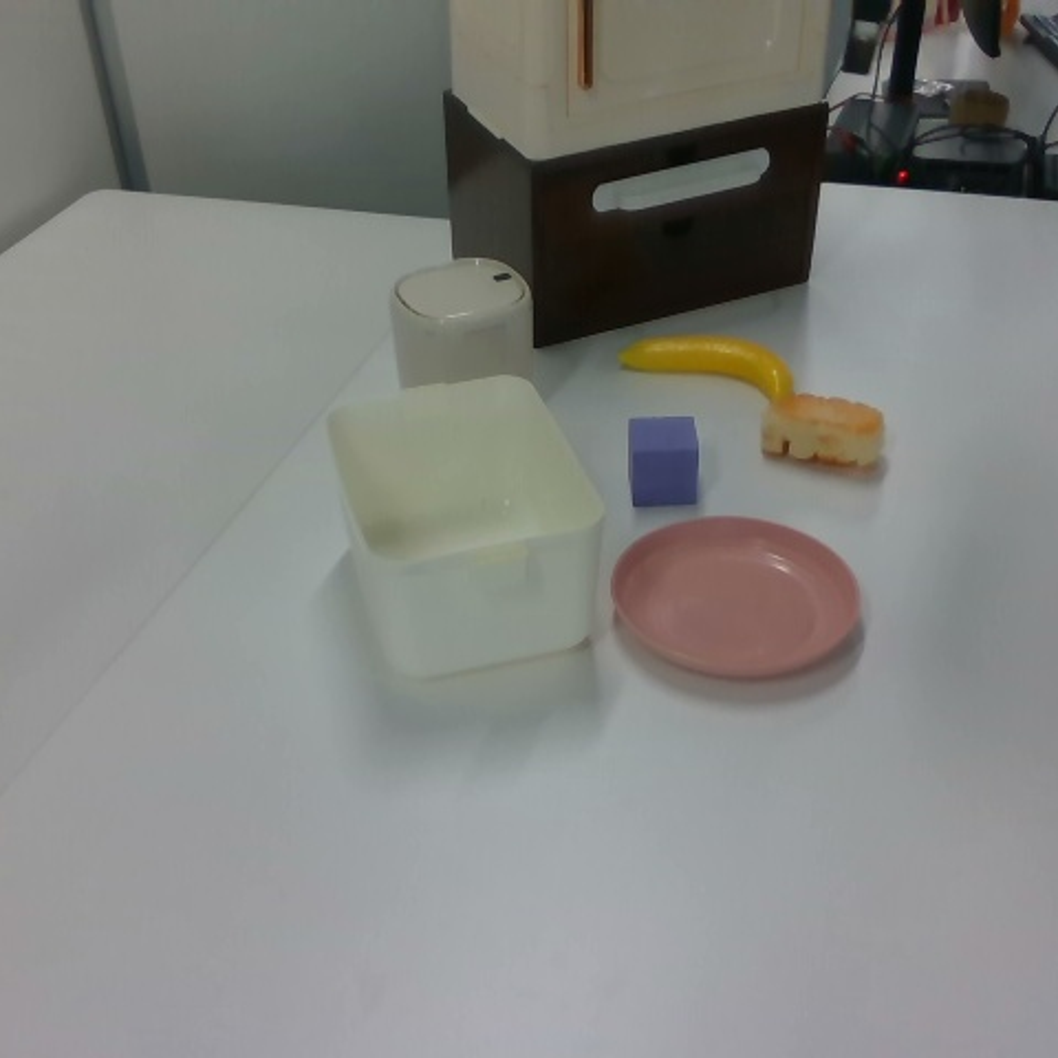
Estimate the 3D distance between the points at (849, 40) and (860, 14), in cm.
2.9
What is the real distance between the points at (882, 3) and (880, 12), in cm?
0.6
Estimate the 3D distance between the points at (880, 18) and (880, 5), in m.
0.020
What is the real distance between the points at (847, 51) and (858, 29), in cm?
1.9
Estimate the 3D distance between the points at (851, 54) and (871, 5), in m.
0.040
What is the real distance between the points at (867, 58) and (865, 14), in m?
0.035
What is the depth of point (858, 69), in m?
0.996
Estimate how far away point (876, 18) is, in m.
0.965
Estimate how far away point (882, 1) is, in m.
0.954
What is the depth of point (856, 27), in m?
0.978
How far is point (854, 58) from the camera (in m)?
0.987
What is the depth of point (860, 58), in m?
0.988
